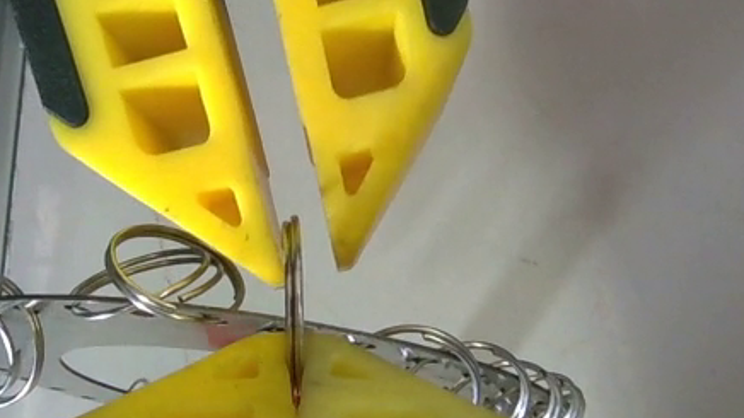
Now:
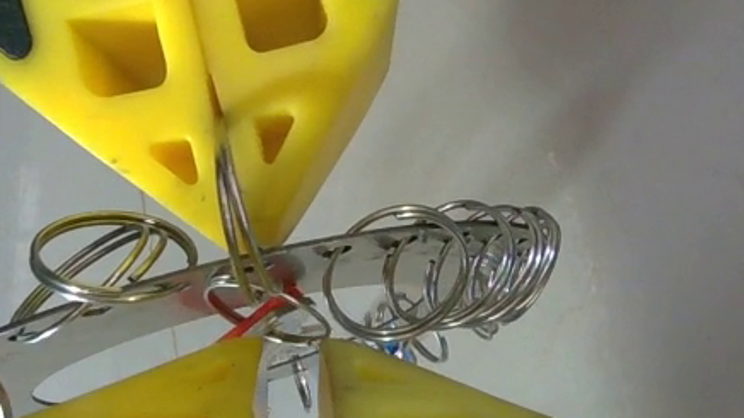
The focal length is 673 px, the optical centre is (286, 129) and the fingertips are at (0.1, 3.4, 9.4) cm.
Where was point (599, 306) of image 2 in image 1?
[604, 338]
